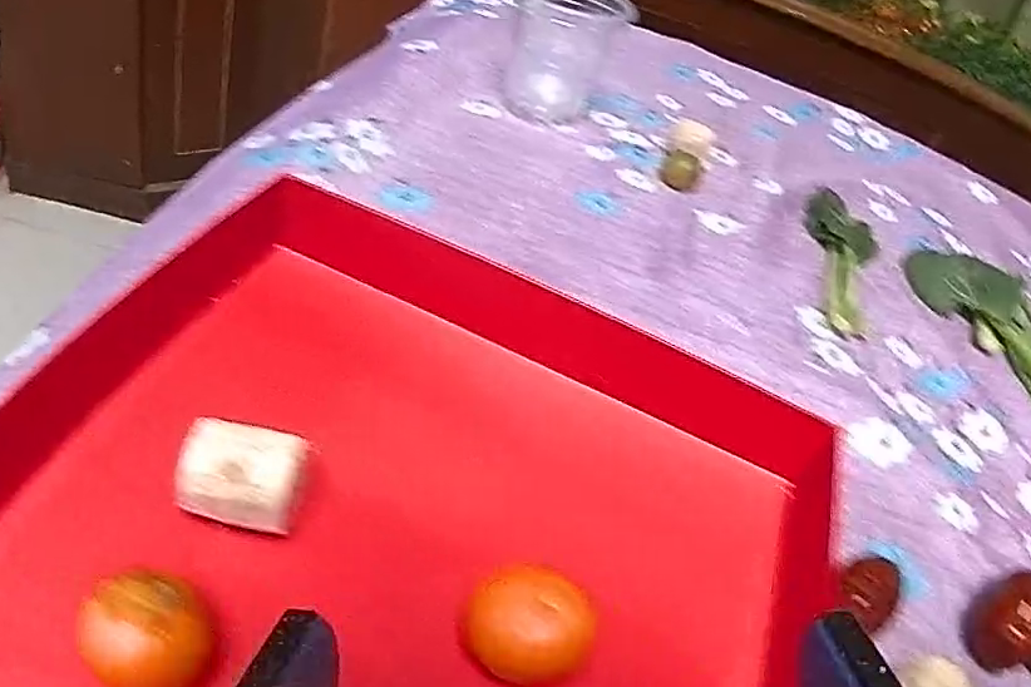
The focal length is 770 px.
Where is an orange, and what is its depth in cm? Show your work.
Location: (531, 623)
Edges: (470, 598), (587, 656)
Span in pixels = √((587 − 470)² + (656 − 598)²) = 131 px
True span ≈ 3.4 cm
Distance from the camera = focal length × true span ÷ span in pixels = 770 × 3.4 ÷ 131 = 20.0 cm
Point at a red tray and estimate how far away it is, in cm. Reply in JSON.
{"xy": [773, 435], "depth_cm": 28.3}
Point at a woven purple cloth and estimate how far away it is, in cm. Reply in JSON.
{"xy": [940, 433], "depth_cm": 35.2}
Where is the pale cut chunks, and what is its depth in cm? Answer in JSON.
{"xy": [241, 475], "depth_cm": 19.0}
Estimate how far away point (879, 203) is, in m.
0.533
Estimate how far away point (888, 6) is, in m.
1.166
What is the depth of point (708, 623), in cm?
23.7
